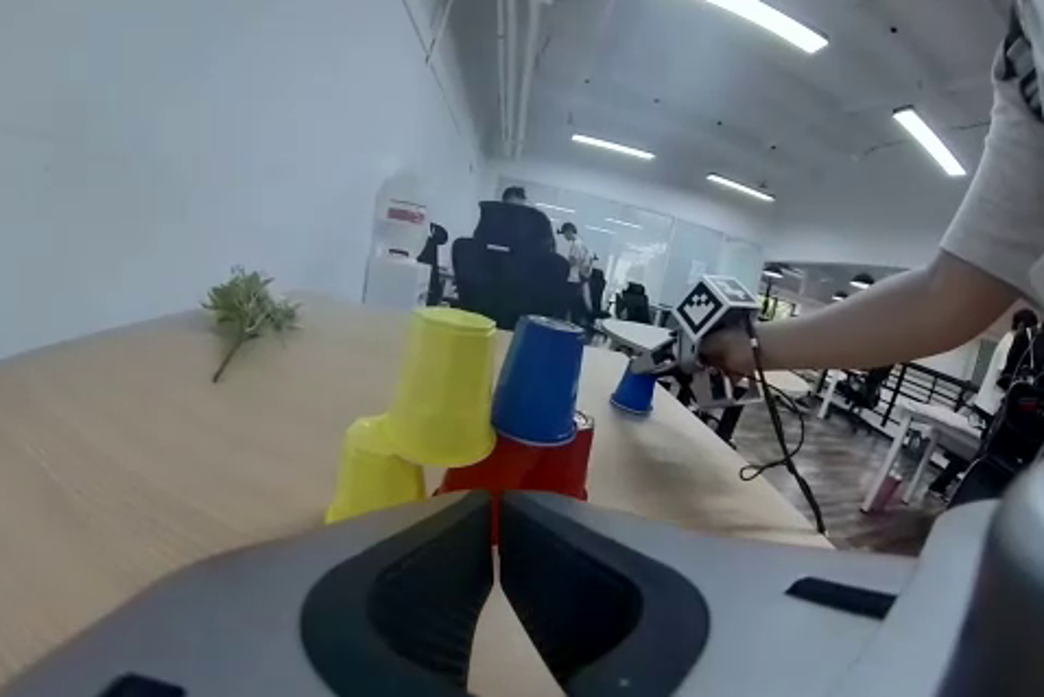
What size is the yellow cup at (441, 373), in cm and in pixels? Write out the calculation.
Actual size ≈ 8.2 cm
Opposite edges: (441, 309), (441, 464)
Apparent size = 464 − 309 = 155 px
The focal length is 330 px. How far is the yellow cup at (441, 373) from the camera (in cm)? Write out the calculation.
Distance from the camera = focal length × actual size ÷ apparent size = 330 × 8.2 ÷ 155 = 17.5 cm
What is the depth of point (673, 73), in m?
3.16
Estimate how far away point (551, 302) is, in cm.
123.0
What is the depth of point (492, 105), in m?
4.23
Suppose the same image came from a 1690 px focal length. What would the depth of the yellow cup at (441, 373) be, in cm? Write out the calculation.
Distance from the camera = focal length × actual size ÷ apparent size = 1690 × 8.2 ÷ 155 = 89.4 cm
